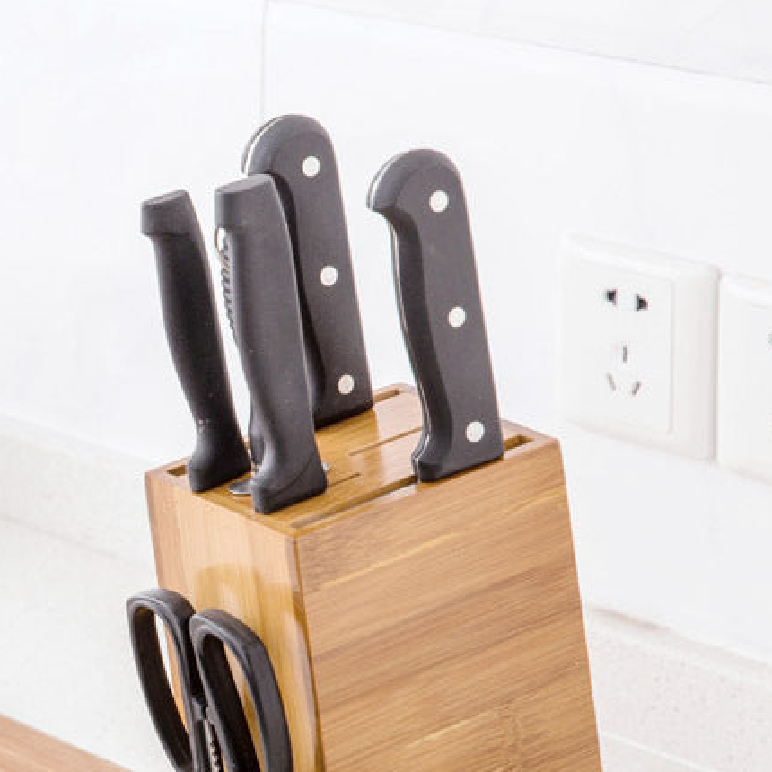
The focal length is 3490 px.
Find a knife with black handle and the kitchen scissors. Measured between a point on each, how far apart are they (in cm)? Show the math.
Knife with black handle: at (270, 340), depth ≈ 106.0 cm
Kitchen scissors: at (216, 719), depth ≈ 110.4 cm
Offset in the image plane ≈ 11.7 cm
Depth offset = 110.4 − 106.0 = 4.4 cm
Distance = √(offset in the image plane² + depth offset²) = √(11.7² + 4.4²) = 12.5 cm
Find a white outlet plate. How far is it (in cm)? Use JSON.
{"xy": [638, 345], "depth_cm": 142.9}
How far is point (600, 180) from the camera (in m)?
1.435
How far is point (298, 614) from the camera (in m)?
1.077
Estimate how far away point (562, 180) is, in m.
1.452
